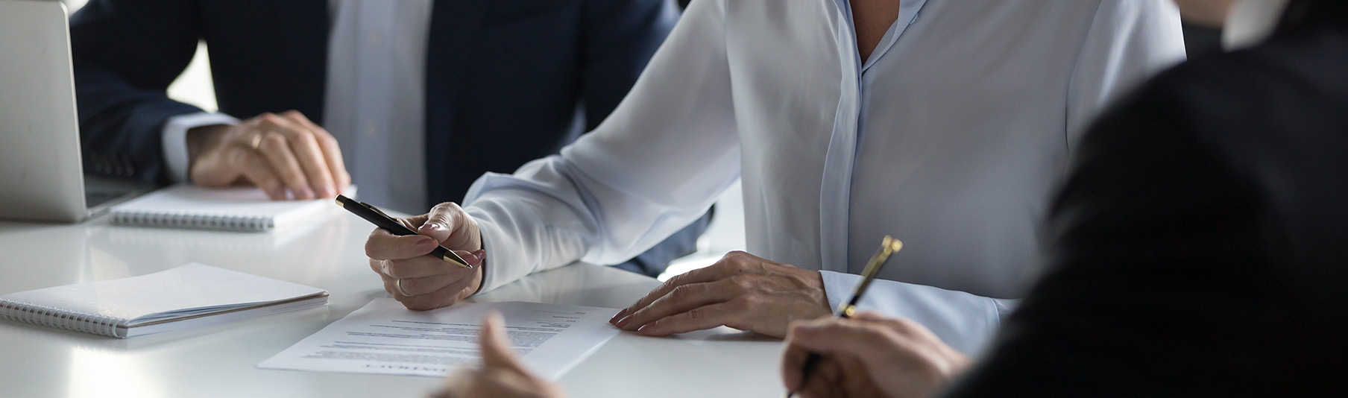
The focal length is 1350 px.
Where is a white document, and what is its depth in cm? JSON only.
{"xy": [449, 339], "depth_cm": 98.5}
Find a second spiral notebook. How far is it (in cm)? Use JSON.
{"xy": [217, 208], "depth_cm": 146.3}
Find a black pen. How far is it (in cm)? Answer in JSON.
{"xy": [395, 227], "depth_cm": 107.5}
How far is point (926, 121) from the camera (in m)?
1.100
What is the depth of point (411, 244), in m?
1.064
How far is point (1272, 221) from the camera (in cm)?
54.5
